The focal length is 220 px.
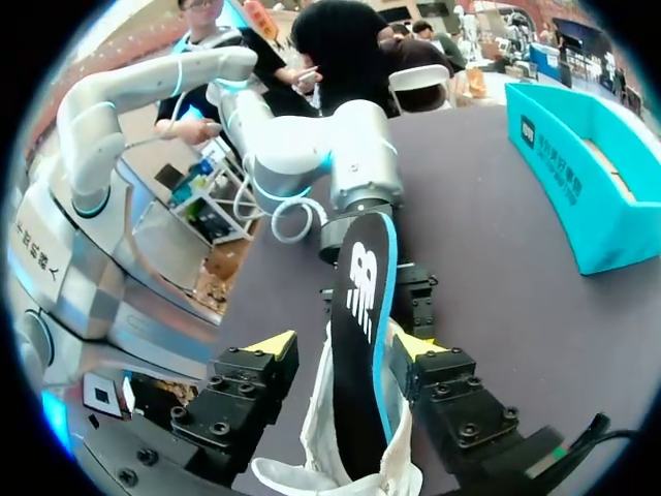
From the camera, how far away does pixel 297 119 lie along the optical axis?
27.0 cm

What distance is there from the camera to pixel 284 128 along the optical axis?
26.0 centimetres

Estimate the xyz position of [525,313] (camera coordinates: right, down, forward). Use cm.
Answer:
(21.3, 7.1, 18.6)

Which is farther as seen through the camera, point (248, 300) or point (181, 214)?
point (181, 214)

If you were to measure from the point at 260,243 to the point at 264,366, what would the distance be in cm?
45.8

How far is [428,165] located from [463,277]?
0.258 m

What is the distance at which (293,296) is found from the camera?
355 millimetres

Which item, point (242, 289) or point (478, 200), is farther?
point (242, 289)

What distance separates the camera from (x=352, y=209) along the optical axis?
0.247m

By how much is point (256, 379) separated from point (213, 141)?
2.834 m

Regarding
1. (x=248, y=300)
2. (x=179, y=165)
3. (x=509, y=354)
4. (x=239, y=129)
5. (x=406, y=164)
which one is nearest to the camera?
(x=509, y=354)

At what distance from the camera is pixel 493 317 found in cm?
20.6

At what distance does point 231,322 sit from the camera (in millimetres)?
383

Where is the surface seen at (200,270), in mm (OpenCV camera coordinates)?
(-1675, 188, 2106)

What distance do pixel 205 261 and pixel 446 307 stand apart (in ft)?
6.597

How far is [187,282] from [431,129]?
99.65 inches

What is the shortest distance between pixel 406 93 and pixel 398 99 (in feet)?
0.312

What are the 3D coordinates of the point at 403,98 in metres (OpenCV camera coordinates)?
(0.403, -1.092, 1.209)

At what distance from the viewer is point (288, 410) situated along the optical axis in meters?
0.239

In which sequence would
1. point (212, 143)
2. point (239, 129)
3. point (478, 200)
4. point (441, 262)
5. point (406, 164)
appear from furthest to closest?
point (212, 143) → point (406, 164) → point (239, 129) → point (478, 200) → point (441, 262)

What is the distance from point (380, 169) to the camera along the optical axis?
0.243 metres

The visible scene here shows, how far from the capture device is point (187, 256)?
1964 mm

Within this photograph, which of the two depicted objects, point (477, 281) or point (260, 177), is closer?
point (477, 281)
